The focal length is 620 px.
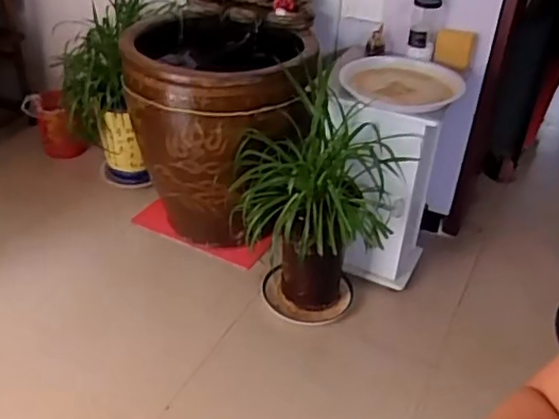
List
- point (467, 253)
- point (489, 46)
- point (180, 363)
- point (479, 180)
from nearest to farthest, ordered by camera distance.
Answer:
1. point (489, 46)
2. point (180, 363)
3. point (467, 253)
4. point (479, 180)

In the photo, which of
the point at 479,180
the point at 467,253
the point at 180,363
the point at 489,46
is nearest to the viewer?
the point at 489,46

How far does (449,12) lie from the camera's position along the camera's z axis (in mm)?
1797

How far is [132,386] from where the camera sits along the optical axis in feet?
6.154

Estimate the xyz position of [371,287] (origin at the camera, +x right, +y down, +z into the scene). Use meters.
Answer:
(0.307, 0.263, 2.089)

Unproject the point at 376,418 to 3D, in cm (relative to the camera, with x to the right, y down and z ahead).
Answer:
(28.4, 61.3, 182.6)

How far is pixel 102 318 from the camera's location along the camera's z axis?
2062 mm

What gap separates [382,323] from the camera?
6.501 ft

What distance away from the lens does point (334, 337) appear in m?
1.945

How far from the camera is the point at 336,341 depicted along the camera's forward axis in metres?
1.941

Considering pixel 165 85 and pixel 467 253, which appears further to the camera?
pixel 467 253

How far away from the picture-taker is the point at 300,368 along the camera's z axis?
1889mm

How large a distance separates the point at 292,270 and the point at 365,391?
431 millimetres

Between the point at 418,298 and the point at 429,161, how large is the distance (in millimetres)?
490

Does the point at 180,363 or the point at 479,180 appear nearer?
the point at 180,363

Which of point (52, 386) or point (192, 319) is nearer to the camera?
point (52, 386)

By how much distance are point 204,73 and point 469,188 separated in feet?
4.054

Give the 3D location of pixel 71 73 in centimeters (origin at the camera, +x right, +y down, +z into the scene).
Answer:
(-83.0, -54.3, 244.0)

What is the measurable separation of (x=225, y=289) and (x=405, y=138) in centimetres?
82.2

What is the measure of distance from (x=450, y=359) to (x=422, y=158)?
65.5cm

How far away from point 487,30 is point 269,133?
68.8 centimetres

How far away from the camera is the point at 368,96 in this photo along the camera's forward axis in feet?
5.624

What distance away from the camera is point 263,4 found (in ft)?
6.777
